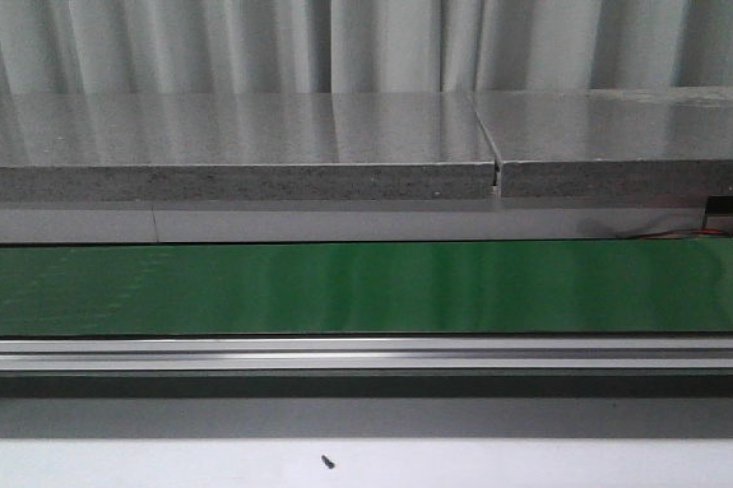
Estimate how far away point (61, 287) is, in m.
0.428
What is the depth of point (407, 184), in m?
0.648
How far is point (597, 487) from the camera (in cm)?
34.0
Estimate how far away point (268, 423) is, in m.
0.398
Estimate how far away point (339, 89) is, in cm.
121.8
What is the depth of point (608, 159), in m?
0.634
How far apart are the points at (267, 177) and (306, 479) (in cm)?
38.7
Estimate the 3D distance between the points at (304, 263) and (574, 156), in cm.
32.4
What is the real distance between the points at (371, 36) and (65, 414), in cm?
103.9
